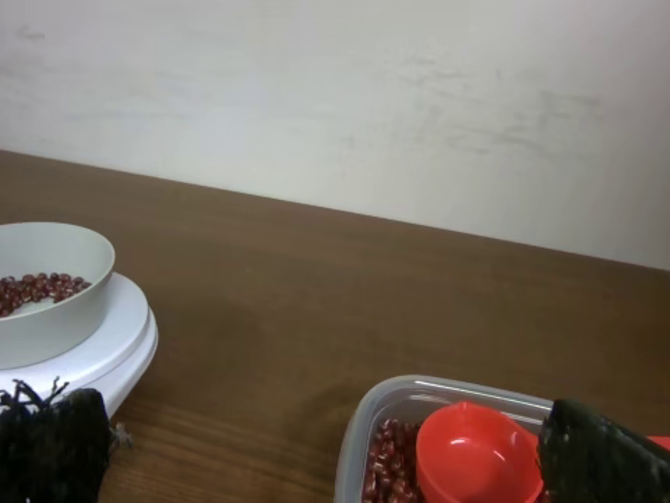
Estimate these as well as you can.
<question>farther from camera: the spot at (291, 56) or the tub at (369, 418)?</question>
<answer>spot at (291, 56)</answer>
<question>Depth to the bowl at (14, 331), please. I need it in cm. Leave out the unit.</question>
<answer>24.6</answer>
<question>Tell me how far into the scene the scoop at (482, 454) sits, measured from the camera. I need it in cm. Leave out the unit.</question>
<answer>23.2</answer>
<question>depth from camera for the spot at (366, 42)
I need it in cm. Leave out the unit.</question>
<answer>54.0</answer>
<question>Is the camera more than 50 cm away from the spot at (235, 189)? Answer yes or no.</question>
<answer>yes</answer>
